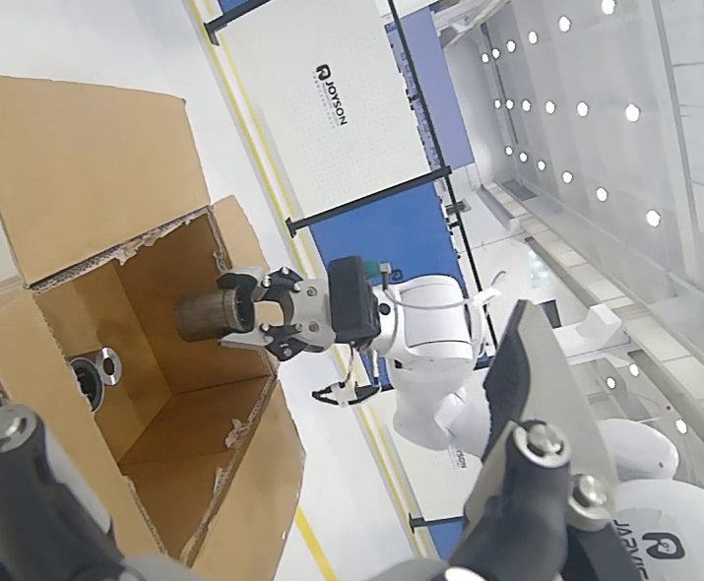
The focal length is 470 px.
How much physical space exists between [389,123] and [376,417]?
7.466ft

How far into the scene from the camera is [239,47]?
291.1 centimetres

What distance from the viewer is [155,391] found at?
577 millimetres

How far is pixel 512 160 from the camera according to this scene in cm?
804.1

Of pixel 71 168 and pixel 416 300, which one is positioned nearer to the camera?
pixel 71 168

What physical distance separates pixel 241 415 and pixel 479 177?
7.965m

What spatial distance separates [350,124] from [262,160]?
0.621 meters

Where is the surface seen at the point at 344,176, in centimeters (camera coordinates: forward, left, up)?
(316.6, 5.4, 75.8)

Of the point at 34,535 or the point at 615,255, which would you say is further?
the point at 615,255

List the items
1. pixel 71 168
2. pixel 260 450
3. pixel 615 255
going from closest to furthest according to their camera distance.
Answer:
pixel 71 168, pixel 260 450, pixel 615 255

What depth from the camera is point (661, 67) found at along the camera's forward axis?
18.427 feet

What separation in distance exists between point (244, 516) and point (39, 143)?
0.350 meters

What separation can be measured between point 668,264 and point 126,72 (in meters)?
7.091

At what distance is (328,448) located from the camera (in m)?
3.093

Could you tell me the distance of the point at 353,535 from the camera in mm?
3075

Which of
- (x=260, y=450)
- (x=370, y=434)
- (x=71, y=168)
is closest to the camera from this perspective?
(x=71, y=168)

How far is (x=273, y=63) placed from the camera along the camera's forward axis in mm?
2923

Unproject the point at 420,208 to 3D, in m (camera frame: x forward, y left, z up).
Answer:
(3.237, -0.455, 0.549)

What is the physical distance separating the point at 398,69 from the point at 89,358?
2.870 meters

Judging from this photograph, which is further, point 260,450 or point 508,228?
point 508,228

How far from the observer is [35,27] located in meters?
1.397

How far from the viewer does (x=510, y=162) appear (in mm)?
8054

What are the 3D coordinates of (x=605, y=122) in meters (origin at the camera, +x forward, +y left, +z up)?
(6.790, -3.443, 2.292)
